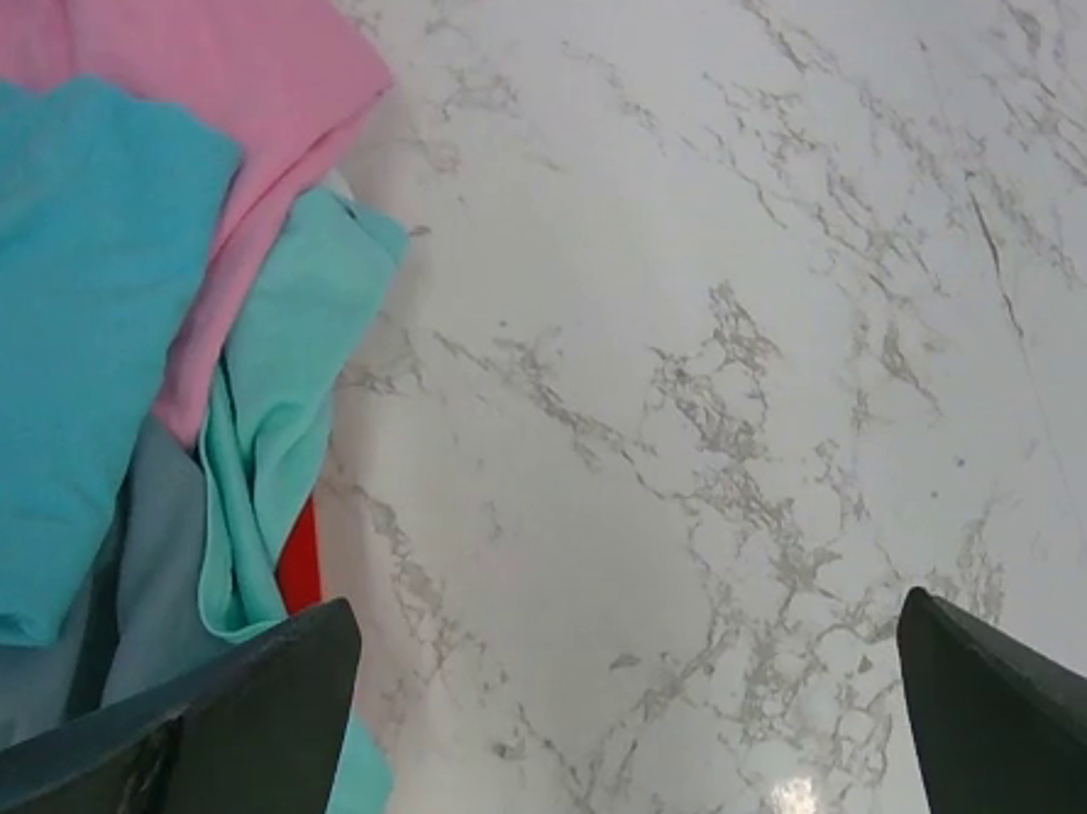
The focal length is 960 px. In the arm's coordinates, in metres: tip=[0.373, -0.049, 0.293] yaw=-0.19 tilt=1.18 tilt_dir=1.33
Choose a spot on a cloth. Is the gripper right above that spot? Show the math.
Cloth: at (23, 243)
Spot straight below the gripper: (551, 729)
Error right in the picture ≈ -0.180 m
Error up in the picture ≈ 0.145 m
Picture right, in the arm's axes = (cos(yaw), sin(yaw)) = (cos(-0.19), sin(-0.19)) = (0.982, -0.189)
Picture up, in the arm's axes = (-sin(yaw), cos(yaw)) = (0.189, 0.982)
Move = error right × picture right + error up × picture up = -0.180 × (0.982, -0.189) + 0.145 × (0.189, 0.982) = (-0.149, 0.176) m
Target = tip + move = (0.373, -0.049) + (-0.149, 0.176) = (0.224, 0.127) m
Distance to move = √((-0.149)² + 0.176²) = 0.231 m
Lined up (within 0.02 m)? 0.231 ≥ 0.02, so no
